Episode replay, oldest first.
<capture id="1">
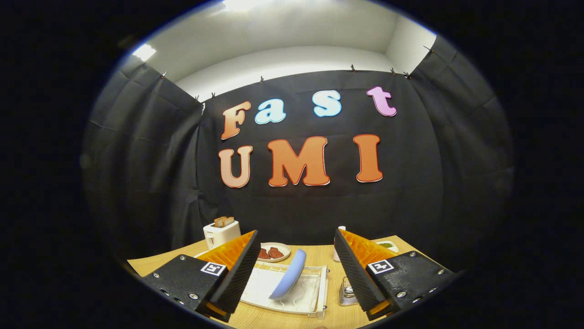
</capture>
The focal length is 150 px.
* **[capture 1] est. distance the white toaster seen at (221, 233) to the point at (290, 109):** 876 millimetres
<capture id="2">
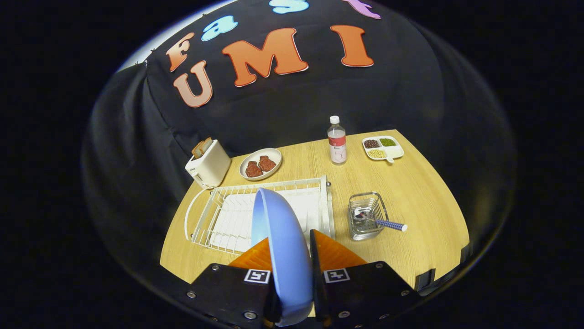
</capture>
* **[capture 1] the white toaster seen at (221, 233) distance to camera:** 532 millimetres
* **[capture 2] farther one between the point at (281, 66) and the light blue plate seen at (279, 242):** the point at (281, 66)
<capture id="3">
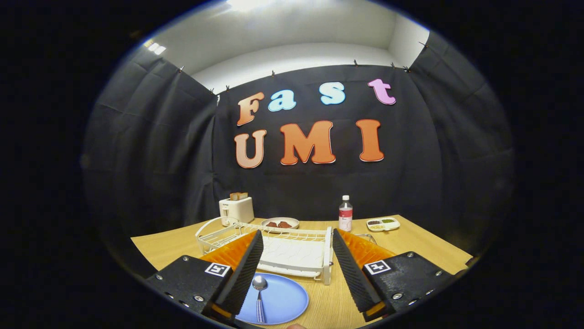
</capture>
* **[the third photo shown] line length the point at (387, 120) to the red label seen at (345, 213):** 718 millimetres
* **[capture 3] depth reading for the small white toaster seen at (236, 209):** 647 millimetres
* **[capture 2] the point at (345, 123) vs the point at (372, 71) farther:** the point at (345, 123)
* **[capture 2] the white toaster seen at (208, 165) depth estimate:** 523 millimetres
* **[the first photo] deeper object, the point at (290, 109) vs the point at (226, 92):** the point at (226, 92)
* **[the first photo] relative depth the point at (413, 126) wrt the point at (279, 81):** -238 millimetres
